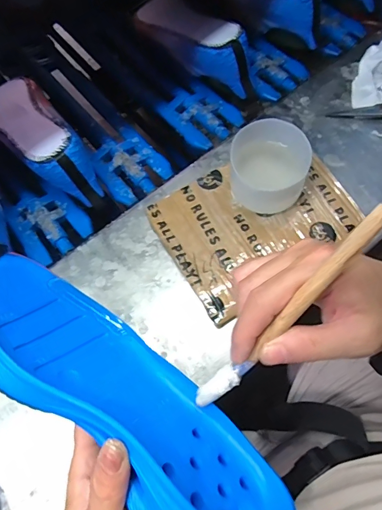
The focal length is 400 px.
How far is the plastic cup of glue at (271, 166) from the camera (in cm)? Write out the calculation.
Edge pixels: (271, 118), (271, 215)
Real span ≈ 11.6 cm
Span in pixels = 215 - 118 = 97 px
Depth = focal length × real span / span in pixels = 400 × 11.6 / 97 = 47.8 cm
